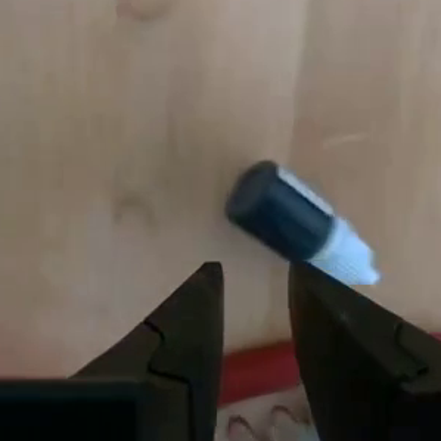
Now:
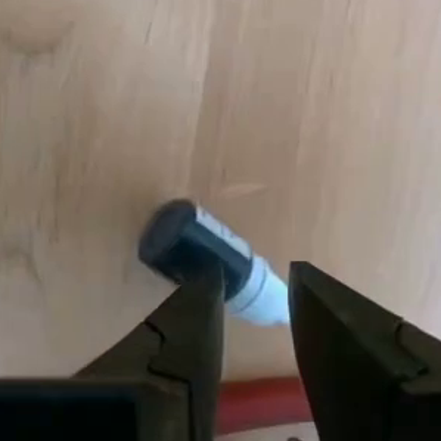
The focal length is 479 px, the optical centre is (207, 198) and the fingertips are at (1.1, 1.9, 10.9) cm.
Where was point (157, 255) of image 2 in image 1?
[242, 212]
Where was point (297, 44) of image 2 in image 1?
out of view
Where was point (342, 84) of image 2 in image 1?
out of view
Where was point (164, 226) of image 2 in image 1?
[250, 185]
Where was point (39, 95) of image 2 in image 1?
[151, 61]
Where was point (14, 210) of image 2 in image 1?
[132, 166]
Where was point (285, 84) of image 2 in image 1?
[385, 34]
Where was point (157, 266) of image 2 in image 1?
[239, 222]
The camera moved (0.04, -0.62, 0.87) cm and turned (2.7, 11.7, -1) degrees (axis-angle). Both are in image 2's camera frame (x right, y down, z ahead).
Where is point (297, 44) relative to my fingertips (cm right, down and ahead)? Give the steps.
Same point in image 1: out of view, so can't triangulate
Depth by eye ≈ 12.2 cm
Right of the camera = (x - centre x) · depth / focal length = (297 - 207) · 12.2 / 479 = 2.3 cm
Down from the camera = (y - centre y) · depth / focal length = (44 - 198) · 12.2 / 479 = -3.9 cm
From the fingertips = (right, down, depth) - fingertips = (2.3, -3.9, 12.2) - (1.1, 1.9, 10.9) = (1.2, -5.8, 1.3) cm
Between the fingers? no
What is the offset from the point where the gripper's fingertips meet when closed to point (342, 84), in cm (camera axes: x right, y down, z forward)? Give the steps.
Same point in image 1: out of view, so can't triangulate
Depth by eye ≈ 13.0 cm
Right of the camera = (x - centre x) · depth / focal length = (342 - 207) · 13.0 / 479 = 3.7 cm
Down from the camera = (y - centre y) · depth / focal length = (84 - 198) · 13.0 / 479 = -3.1 cm
From the fingertips = (right, down, depth) - fingertips = (3.7, -3.1, 13.0) - (1.1, 1.9, 10.9) = (2.6, -5.0, 2.1) cm
Between the fingers? no
